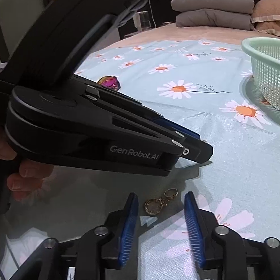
Input: How far apart, point to point, are the clasp @ (157, 202) and the spot at pixel (277, 159) in m?
Output: 0.12
Input: How much distance lies between the spot at pixel (86, 36) and the spot at pixel (278, 193), point to point in m?
Output: 0.16
Input: Say which is more distant from the camera: the spot at pixel (211, 126) or the spot at pixel (208, 189).
Output: spot at pixel (211, 126)
Input: Could you estimate how far the spot at pixel (278, 193) is from the camera in m?
Output: 0.10
Input: Depth comparison between the spot at pixel (177, 9) and the clasp @ (157, 202): which is farther?
Output: spot at pixel (177, 9)
